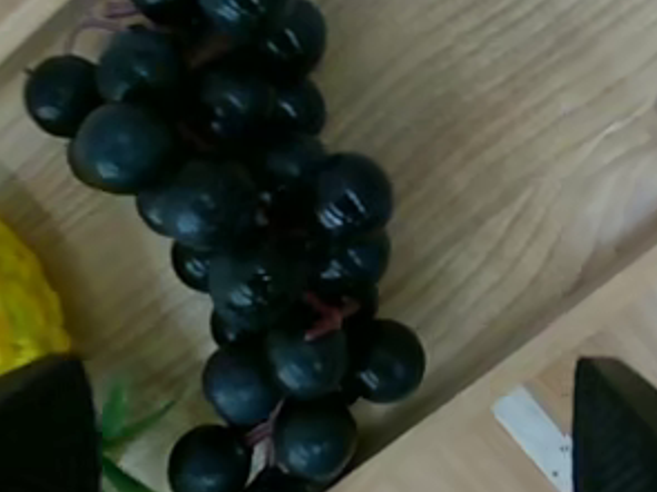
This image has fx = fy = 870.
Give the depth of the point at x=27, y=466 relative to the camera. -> 10.6 centimetres
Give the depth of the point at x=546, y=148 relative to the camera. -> 22.5 centimetres
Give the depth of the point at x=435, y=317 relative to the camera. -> 24.2 centimetres
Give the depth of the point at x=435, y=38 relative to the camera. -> 22.5 centimetres
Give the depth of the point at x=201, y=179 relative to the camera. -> 18.5 centimetres
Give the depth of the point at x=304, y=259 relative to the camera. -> 20.0 centimetres
